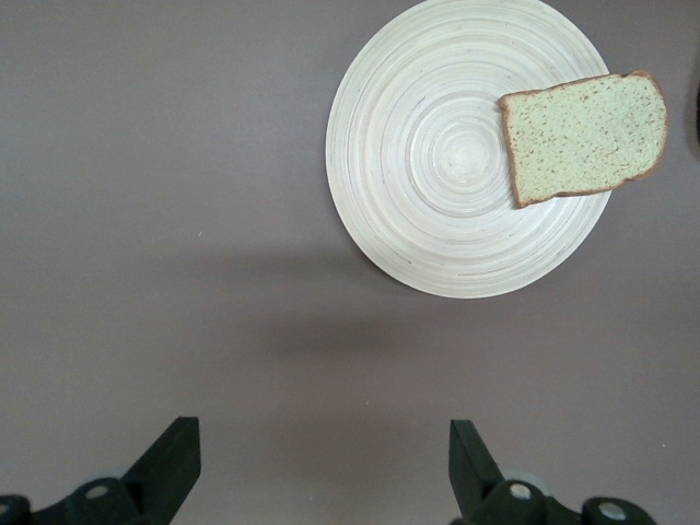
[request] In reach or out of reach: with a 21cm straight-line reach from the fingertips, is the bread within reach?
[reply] No.
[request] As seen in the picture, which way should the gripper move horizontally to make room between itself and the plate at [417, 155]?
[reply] Left.
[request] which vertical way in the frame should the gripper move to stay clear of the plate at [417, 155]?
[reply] Down.
